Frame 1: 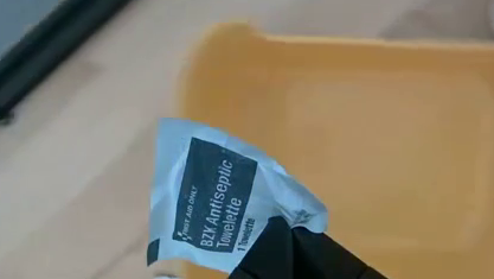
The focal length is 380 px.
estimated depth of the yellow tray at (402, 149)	239 mm
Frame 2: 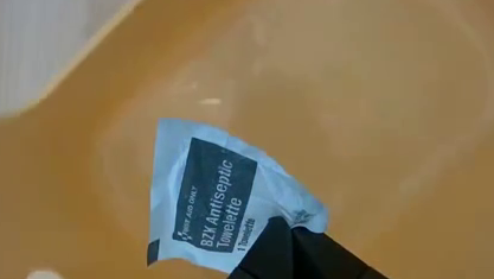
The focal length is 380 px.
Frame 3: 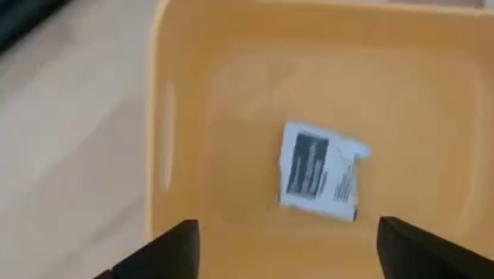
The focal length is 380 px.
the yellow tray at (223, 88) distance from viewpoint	226 mm
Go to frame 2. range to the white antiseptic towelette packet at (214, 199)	111 mm
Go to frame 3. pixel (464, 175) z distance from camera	232 mm
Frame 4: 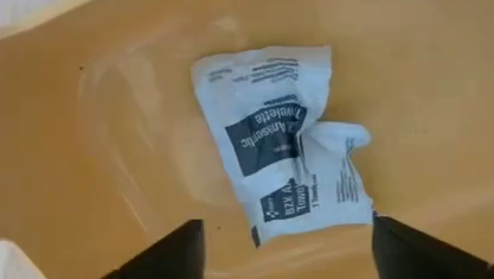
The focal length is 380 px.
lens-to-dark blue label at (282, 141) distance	140 mm
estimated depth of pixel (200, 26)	130 mm
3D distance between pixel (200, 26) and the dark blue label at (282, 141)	48 mm
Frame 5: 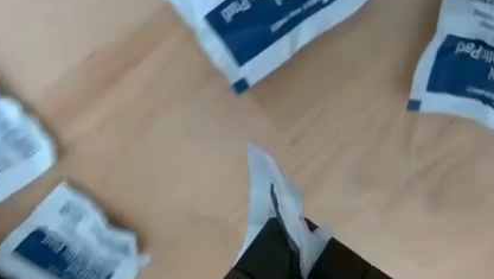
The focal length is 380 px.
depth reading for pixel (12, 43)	112 mm
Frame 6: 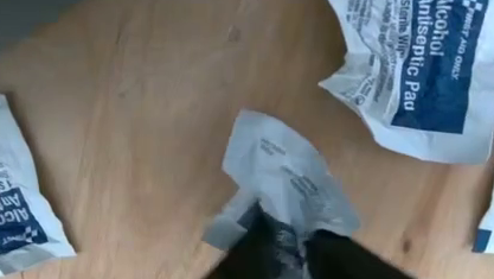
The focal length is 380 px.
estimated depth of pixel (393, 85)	95 mm
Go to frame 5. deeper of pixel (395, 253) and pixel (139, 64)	Pixel (395, 253)
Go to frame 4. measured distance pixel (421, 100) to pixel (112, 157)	117 mm
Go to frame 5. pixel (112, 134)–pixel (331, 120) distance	72 mm
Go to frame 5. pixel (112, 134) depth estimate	126 mm
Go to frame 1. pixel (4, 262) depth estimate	249 mm
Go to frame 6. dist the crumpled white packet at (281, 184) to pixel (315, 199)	10 mm
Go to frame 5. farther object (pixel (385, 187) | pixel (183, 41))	Pixel (385, 187)
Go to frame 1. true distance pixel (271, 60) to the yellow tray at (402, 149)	99 mm
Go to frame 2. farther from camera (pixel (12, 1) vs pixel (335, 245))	Pixel (12, 1)
